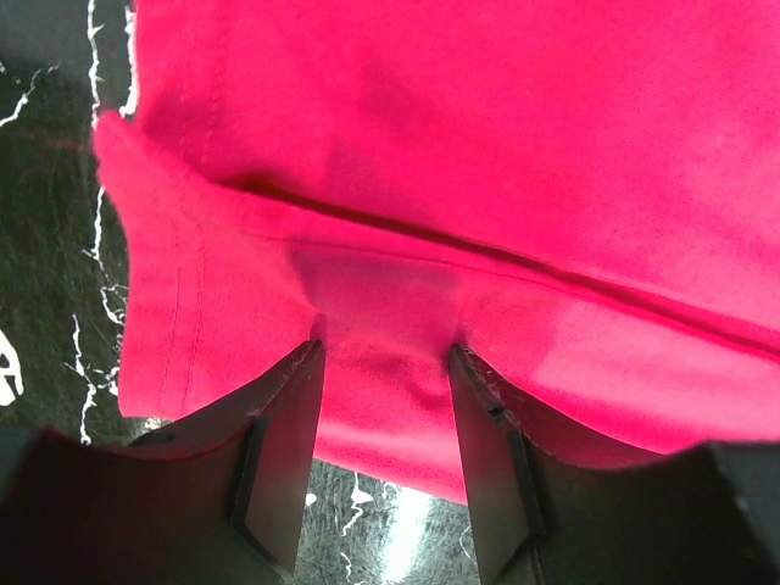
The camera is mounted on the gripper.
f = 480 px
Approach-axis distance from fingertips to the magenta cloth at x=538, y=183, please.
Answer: 2.2 cm
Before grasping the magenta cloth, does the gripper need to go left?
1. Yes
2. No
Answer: 2
